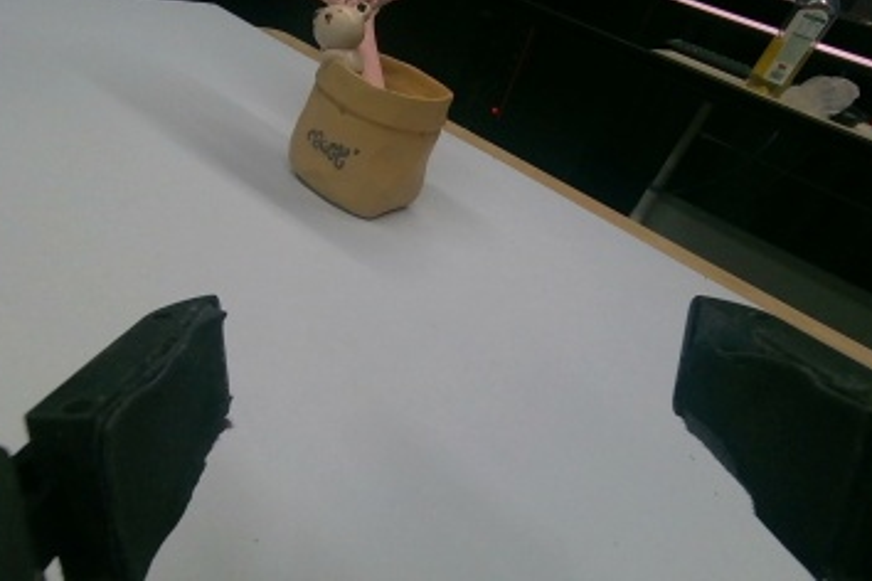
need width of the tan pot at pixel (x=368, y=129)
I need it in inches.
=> 3.1 inches
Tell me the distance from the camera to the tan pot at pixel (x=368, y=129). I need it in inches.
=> 11.4 inches
